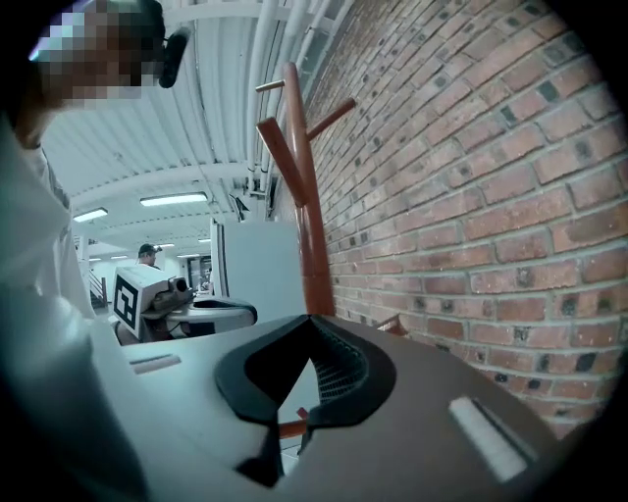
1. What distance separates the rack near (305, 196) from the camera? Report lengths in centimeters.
It's 15.5 centimeters away.
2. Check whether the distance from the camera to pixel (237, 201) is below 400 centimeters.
yes
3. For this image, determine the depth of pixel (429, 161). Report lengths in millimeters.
Close to 280 millimeters.
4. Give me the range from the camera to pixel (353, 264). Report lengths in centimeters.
63.3 centimeters from the camera.
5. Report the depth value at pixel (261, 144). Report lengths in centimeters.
Roughly 134.6 centimeters.
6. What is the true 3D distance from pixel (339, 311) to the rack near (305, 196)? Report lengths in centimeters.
That's roughly 77.3 centimeters.
